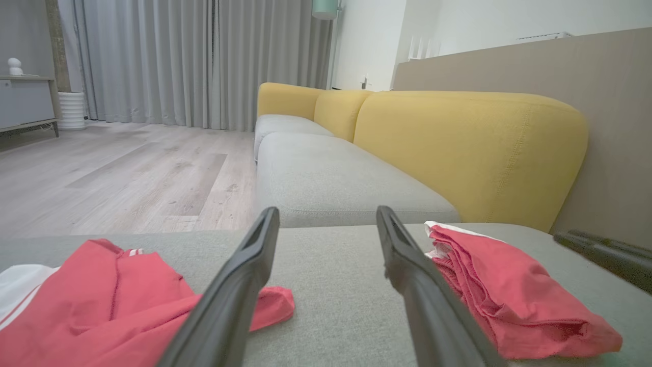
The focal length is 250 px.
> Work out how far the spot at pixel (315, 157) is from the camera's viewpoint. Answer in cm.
92.0
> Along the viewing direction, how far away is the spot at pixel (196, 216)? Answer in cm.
112.7
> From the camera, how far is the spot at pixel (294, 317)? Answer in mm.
236
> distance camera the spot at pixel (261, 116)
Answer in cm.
244.2
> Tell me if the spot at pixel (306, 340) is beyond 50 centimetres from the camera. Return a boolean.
False
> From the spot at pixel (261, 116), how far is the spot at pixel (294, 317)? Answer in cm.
245.7
